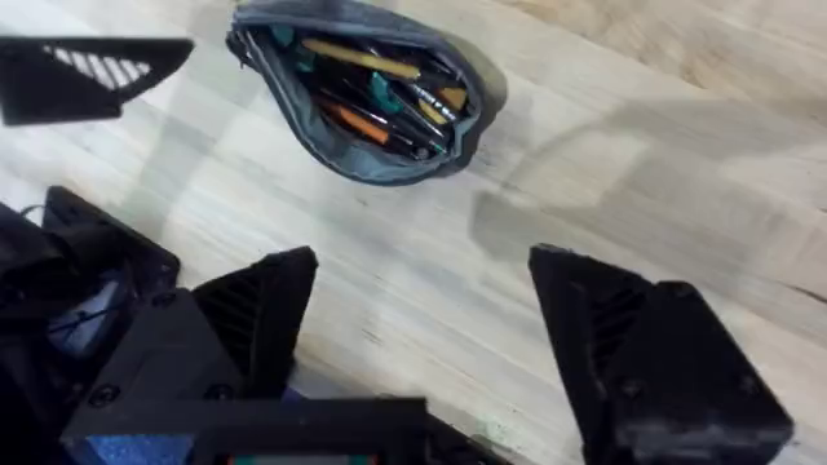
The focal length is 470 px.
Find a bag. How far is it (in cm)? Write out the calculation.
Pixel: (334, 129)
Endpoints: (229, 34), (476, 140)
Apparent size = √((476 - 229)² + (140 - 34)²) = 269 px
True size ≈ 22.3 cm
Depth = focal length · true size / apparent size = 470 · 22.3 / 269 = 39.0 cm
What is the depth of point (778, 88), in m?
0.343
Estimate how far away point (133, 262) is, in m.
0.560
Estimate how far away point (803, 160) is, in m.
0.347
